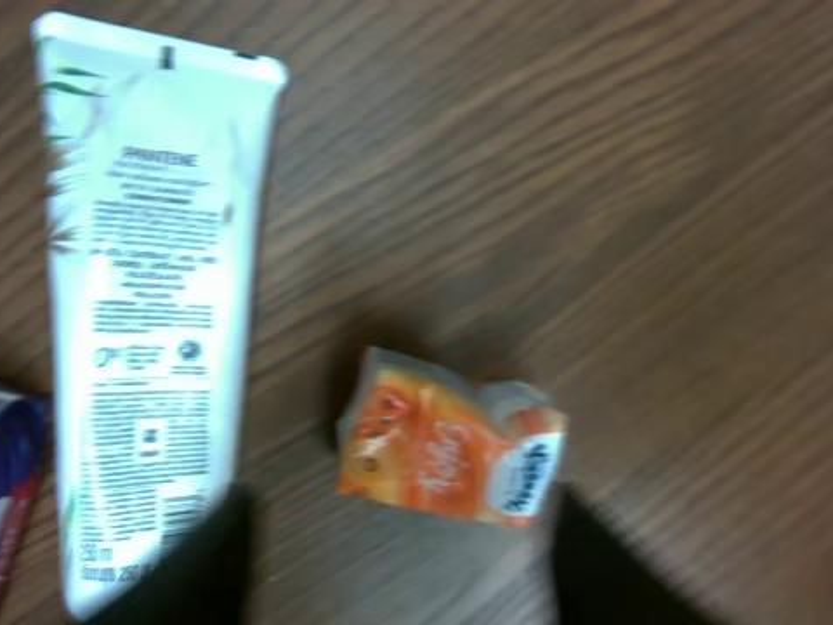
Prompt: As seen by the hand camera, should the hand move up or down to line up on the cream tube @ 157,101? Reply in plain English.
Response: Up, in its own frame.

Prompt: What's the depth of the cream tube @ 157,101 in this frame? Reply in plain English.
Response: Looks like 18.1 cm.

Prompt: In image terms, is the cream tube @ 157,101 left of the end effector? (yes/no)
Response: yes

